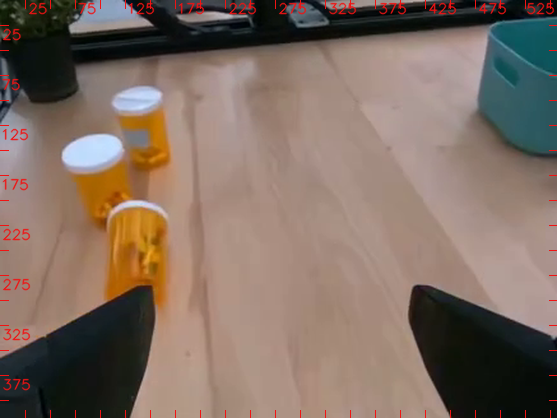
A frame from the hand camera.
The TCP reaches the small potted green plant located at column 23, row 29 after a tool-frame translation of 23.5 centimeters left, 10.0 centimeters up and 36.8 centimeters forward.
